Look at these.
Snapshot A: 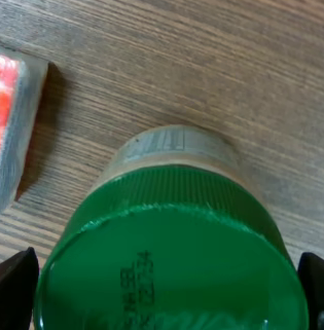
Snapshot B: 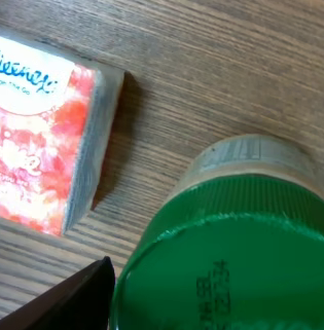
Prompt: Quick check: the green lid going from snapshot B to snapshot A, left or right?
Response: Left

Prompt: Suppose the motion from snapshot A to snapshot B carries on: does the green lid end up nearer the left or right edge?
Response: Right

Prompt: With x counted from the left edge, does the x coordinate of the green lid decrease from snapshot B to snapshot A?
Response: Yes

